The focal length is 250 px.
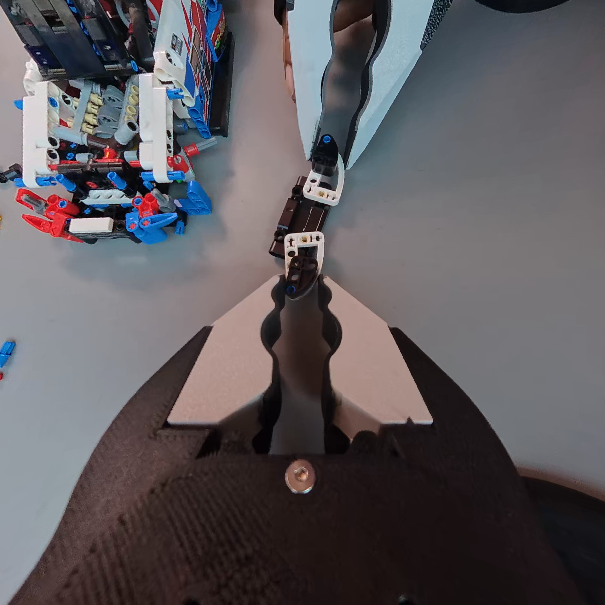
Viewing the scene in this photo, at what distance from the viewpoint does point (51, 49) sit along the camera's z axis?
0.451 feet

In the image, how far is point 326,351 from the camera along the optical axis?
147 millimetres

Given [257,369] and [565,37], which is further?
[565,37]

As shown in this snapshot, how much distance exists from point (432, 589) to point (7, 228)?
0.951ft

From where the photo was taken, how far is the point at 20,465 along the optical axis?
0.14 meters

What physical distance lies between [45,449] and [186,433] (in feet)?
0.50

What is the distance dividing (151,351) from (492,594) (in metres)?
0.17

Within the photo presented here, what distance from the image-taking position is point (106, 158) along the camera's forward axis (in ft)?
0.52

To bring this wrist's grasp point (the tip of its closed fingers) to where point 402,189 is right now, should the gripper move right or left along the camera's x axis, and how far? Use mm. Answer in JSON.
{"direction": "right", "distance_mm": 66}

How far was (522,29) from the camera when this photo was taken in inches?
7.55

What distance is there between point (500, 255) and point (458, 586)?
16.5 cm

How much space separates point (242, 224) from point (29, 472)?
7.38 inches

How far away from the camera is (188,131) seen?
193mm

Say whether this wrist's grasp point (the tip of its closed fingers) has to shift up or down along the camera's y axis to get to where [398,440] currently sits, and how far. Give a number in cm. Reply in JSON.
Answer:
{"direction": "down", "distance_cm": 4.7}

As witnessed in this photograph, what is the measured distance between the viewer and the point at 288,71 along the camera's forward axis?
5.62 inches

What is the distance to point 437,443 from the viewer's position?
6.0 cm

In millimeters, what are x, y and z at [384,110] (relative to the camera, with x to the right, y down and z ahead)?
(48, -111, 147)

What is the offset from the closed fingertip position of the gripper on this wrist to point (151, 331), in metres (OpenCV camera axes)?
(-0.094, 0.032, 0.005)

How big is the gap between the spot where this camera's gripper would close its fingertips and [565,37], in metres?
0.27

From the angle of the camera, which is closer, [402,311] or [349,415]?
[349,415]

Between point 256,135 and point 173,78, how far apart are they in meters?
0.06

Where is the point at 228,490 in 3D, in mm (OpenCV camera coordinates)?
(-14, 36, 48)

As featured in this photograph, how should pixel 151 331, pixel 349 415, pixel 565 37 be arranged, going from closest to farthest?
pixel 349 415 < pixel 151 331 < pixel 565 37

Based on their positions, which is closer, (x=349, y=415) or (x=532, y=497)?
(x=349, y=415)

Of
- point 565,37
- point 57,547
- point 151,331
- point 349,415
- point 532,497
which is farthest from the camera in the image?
point 565,37

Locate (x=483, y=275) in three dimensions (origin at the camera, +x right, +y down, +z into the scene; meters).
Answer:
(0.107, -0.016, 0.150)

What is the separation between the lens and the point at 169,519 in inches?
1.74
